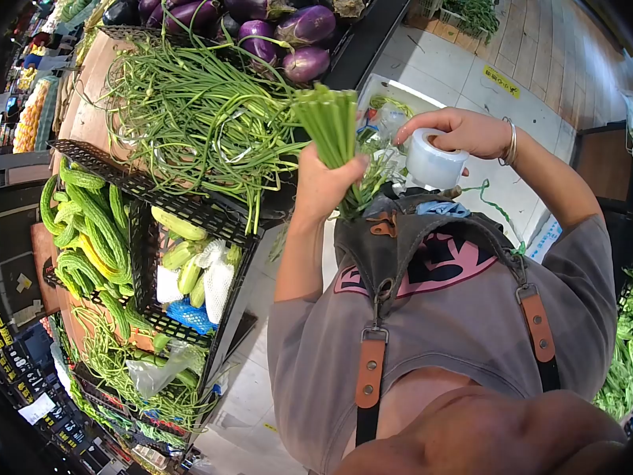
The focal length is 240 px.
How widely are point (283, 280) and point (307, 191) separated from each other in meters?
0.150

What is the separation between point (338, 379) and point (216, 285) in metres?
0.489

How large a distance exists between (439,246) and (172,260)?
603 millimetres

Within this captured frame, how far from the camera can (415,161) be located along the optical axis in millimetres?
248

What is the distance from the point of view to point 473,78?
1086 millimetres

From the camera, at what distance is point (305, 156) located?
26.2cm

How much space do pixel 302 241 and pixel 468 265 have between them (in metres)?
0.198

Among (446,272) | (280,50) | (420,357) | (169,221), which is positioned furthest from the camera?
(169,221)

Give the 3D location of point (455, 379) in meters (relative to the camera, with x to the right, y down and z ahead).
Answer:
(0.111, 0.112, 0.147)

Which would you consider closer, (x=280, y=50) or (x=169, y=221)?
(x=280, y=50)

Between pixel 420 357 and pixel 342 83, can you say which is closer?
pixel 420 357

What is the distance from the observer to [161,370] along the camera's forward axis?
2.009 feet

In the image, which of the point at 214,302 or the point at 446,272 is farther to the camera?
the point at 214,302

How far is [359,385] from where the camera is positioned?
0.182 metres

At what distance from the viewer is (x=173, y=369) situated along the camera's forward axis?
65.8 centimetres

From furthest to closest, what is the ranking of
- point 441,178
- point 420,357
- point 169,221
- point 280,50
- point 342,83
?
point 342,83
point 169,221
point 280,50
point 441,178
point 420,357

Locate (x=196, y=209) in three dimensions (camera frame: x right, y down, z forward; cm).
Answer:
(-29.9, -7.0, 55.2)

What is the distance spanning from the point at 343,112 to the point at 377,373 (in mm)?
233

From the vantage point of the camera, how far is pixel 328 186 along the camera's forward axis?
257 millimetres

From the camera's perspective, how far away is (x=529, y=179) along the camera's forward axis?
8.42 inches

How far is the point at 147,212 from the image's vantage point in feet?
1.835

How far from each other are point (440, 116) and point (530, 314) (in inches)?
9.03

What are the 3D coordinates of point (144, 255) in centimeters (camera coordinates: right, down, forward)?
(-51.4, 5.1, 59.8)
